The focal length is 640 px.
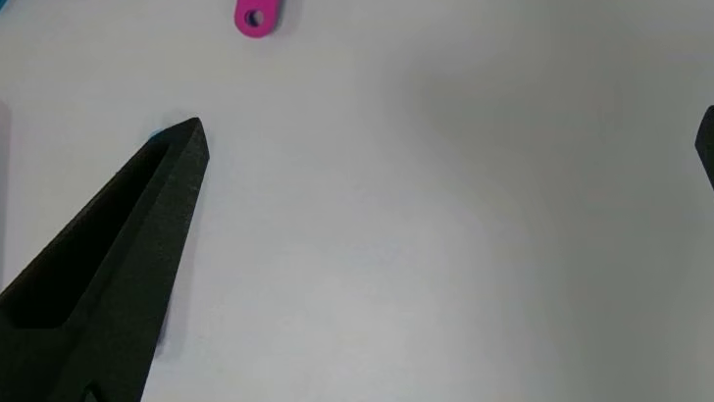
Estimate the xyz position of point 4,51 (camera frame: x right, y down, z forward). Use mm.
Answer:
(-183, -78, 341)

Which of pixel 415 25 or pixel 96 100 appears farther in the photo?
pixel 96 100

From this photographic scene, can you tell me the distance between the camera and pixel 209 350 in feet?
1.074

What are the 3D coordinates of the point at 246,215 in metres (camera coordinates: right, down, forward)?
(-0.054, 0.007, 0.324)

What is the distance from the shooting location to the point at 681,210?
295mm

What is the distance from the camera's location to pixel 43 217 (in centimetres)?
33.9

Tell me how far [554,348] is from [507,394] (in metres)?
0.031

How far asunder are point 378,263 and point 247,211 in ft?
0.230

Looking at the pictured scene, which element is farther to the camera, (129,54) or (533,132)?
(129,54)

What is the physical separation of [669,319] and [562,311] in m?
0.050

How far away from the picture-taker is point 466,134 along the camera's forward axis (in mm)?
308

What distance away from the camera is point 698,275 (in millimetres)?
294

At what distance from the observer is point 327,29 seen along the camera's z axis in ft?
1.041

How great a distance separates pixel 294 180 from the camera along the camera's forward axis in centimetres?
32.1

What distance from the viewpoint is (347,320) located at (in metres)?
0.317

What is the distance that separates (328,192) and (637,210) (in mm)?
150

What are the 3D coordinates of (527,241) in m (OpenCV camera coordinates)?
(0.082, 0.019, 0.305)

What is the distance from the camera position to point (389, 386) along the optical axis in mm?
314

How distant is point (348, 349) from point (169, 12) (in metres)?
0.193

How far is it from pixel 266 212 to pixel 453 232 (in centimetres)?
9.3
